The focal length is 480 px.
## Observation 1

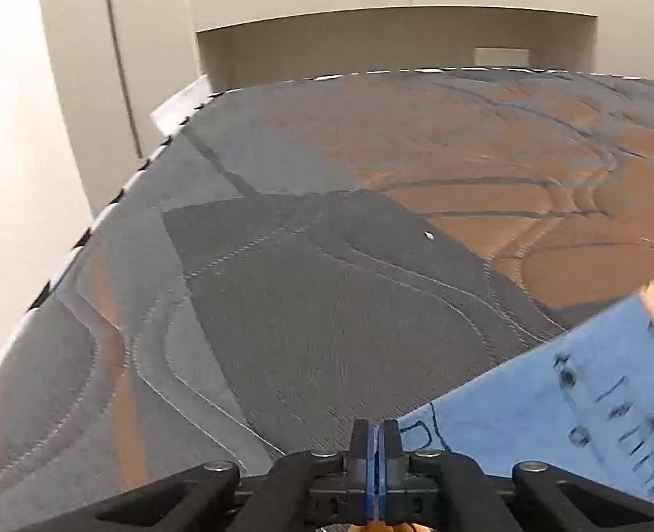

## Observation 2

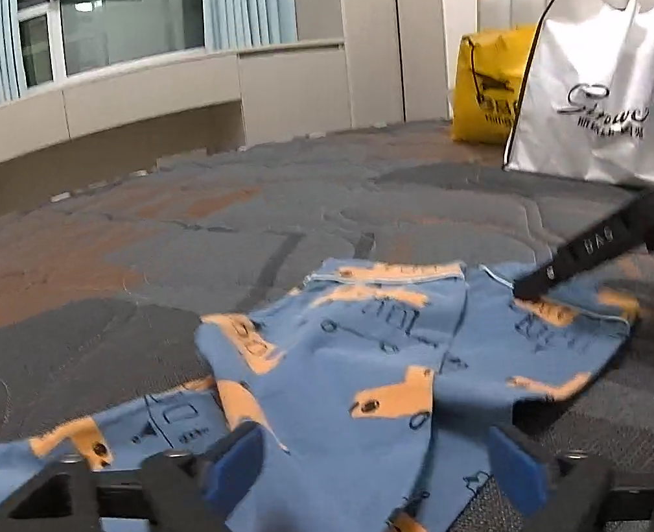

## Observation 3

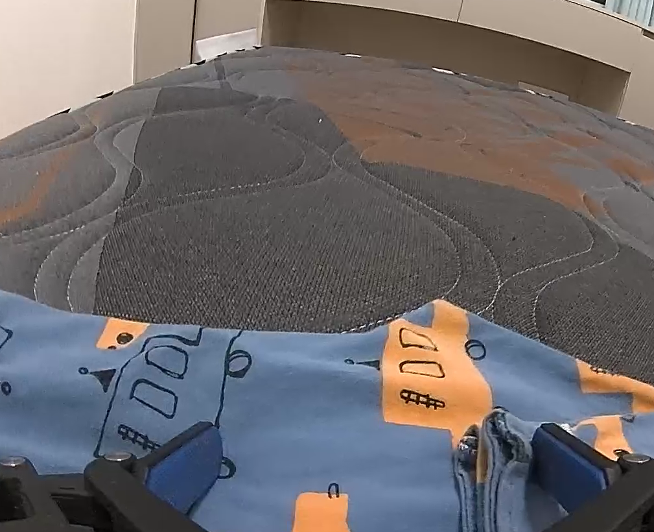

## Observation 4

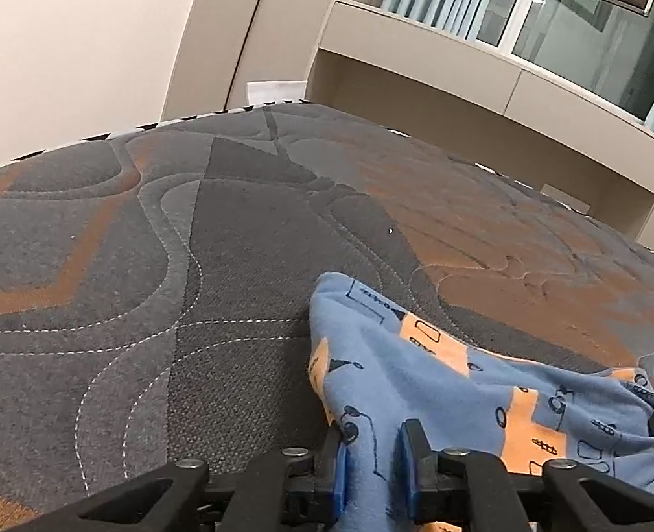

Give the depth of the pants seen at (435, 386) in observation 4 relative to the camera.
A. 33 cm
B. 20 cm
B.
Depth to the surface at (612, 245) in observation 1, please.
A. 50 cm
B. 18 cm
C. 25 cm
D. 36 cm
D.
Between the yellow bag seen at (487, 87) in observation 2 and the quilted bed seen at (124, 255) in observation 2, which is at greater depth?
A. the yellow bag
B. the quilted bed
A.
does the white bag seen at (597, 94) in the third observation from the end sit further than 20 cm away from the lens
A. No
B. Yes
B.
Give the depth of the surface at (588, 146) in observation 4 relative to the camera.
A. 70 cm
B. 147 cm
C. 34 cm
B.
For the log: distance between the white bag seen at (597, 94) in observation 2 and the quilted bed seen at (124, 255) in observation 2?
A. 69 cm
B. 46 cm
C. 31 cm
A.
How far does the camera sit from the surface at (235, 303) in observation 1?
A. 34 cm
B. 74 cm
A.
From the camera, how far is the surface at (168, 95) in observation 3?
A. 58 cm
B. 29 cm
A.
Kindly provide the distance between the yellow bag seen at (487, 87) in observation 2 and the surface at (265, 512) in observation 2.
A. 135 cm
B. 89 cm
B.
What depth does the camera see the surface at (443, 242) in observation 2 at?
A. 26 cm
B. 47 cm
B.
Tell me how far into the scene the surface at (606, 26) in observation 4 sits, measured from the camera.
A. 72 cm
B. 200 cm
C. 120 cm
B.
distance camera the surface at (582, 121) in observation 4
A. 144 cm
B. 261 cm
A.
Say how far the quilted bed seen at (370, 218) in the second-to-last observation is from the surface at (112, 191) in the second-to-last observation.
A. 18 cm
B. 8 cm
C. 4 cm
A.
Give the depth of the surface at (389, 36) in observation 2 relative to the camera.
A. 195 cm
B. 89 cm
A.
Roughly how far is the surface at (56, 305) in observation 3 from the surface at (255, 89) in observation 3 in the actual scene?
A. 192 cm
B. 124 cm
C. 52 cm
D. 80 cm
C.
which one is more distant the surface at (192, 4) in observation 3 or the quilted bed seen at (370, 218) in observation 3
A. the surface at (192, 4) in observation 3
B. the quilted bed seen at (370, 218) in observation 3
A.
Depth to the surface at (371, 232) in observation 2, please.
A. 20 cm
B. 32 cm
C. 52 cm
C.
